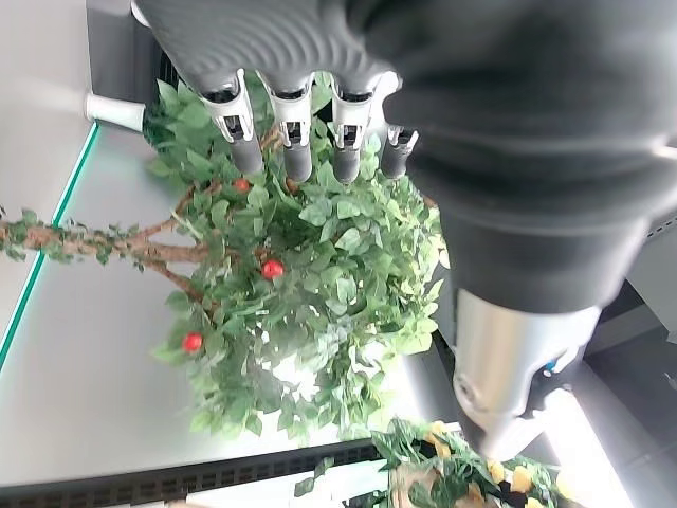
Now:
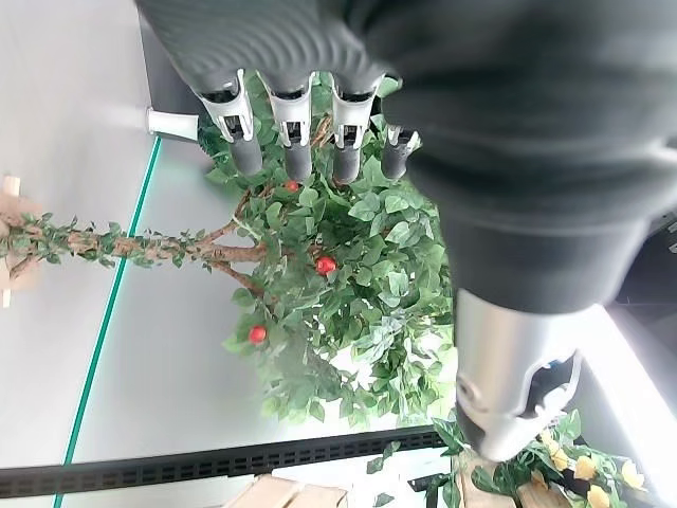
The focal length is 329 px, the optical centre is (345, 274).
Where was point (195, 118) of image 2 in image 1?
[140, 106]
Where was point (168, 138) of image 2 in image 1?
[108, 125]
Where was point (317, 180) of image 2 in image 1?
[270, 181]
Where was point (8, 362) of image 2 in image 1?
out of view
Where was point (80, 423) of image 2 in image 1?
out of view
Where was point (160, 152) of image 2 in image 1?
[96, 140]
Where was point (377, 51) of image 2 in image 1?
on the gripper
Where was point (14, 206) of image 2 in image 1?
out of view
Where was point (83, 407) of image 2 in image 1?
out of view
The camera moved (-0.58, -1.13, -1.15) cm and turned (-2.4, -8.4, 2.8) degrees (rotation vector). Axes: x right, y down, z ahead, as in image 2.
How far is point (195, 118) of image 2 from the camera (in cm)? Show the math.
Match in image 1: (140, 106)
Lens distortion: small
With the camera's turn undone = (140, 106) rotated by (2.4, 8.4, -2.8) degrees = (191, 111)
Parallax in y = 111 − 118 = -7 px, too small to triangulate
Depth ≈ 103.0 cm
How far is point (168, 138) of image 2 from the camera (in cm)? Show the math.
Match in image 1: (108, 125)
Lens distortion: small
With the camera's turn undone = (108, 125) rotated by (2.4, 8.4, -2.8) degrees = (165, 132)
Parallax in y = 132 − 138 = -6 px, too small to triangulate
Depth ≈ 110.2 cm
